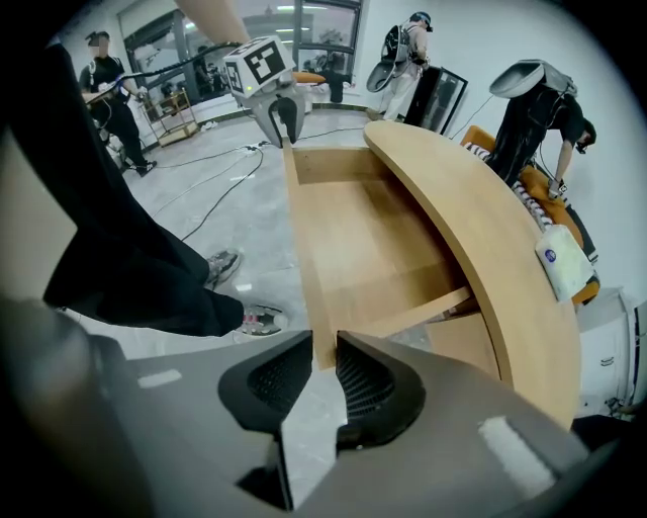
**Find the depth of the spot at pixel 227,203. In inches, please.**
29.0 inches

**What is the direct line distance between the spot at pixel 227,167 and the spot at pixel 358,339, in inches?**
52.3 inches

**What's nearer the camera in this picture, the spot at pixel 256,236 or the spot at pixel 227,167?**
the spot at pixel 256,236

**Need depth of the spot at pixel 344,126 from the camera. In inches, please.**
57.3 inches

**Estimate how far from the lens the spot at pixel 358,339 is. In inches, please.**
3.7 inches

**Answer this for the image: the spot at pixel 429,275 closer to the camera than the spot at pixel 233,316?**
yes

